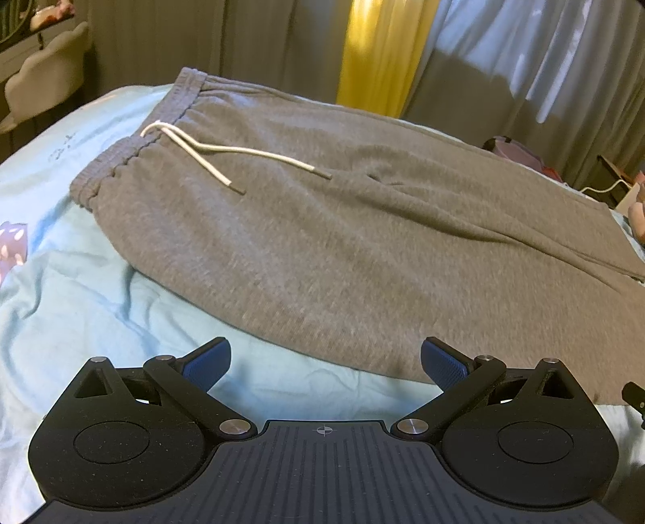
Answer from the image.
Given the waistband at <133, 149> and pixel <402, 409>, the farther one from the lens is the waistband at <133, 149>.
The distance from the white drawstring at <203, 160> to pixel <387, 368> is 266 mm.
For the bed at <101, 290> versus the white drawstring at <203, 160>, the deeper object is the white drawstring.
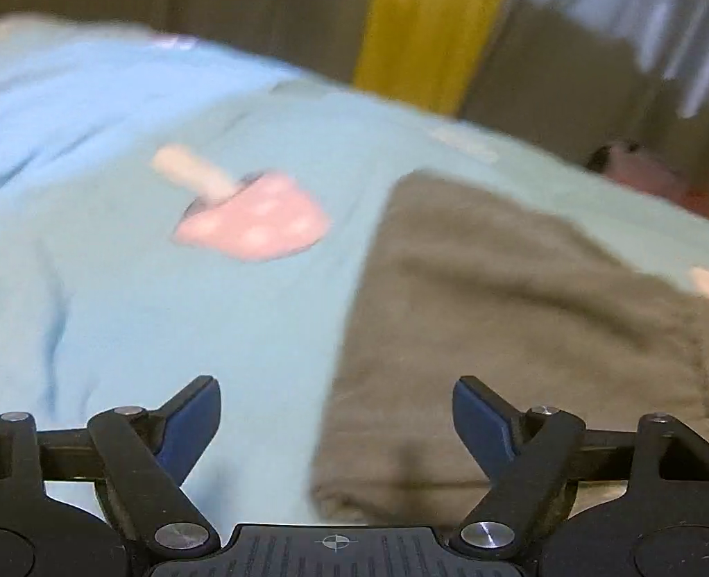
Given the light blue bedsheet at <54, 287> and pixel <396, 3>, the farther one from the lens is pixel <396, 3>.
The distance from pixel <482, 84> to the light blue bedsheet at <54, 287> is 1177 mm.
For pixel <171, 257> versus pixel <78, 63>, the deeper object is pixel <78, 63>.
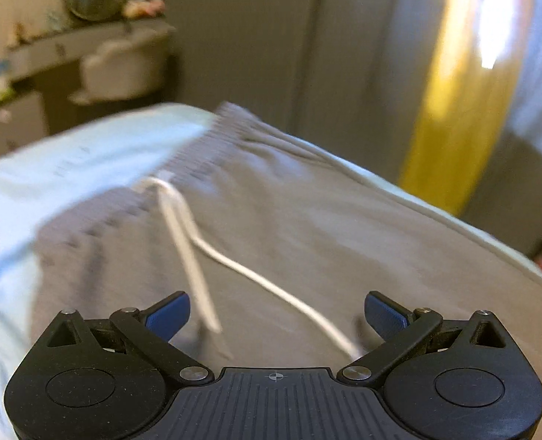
Given the pants at <311, 241> and the gathered waistband at <200, 156>, the farther one from the lens is the gathered waistband.
The distance from the gathered waistband at <200, 156> to pixel <425, 38> is 811 mm.
For the yellow curtain at <455, 122> versus the pale blue bedsheet at <71, 167>, the deeper object is the yellow curtain.
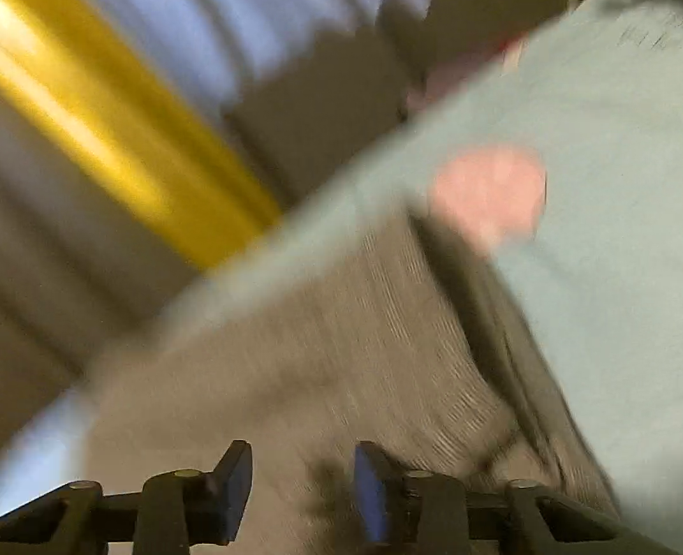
Given pixel <541, 222> and pixel <122, 159>, the farther one from the lens is pixel <122, 159>.
The distance from pixel <122, 159> to pixel <222, 490> is 1150 mm.
For pixel <664, 414> versus pixel <456, 141>, the deeper object is pixel <456, 141>.
